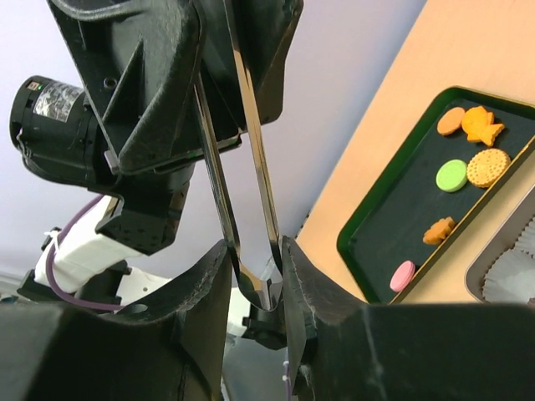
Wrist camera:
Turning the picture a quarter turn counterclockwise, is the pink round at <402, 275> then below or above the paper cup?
Below.
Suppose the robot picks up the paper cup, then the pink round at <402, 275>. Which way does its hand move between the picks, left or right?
Left.
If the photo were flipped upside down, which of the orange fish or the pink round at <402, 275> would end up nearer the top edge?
The pink round.
